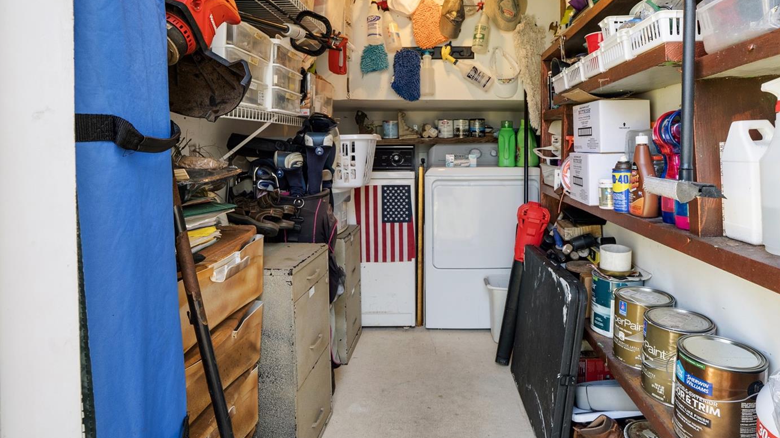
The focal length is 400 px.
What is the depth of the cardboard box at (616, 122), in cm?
167.3
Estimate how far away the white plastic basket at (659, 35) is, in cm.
111.2
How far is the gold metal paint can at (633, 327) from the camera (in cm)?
151.6
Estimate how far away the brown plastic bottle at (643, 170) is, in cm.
144.0
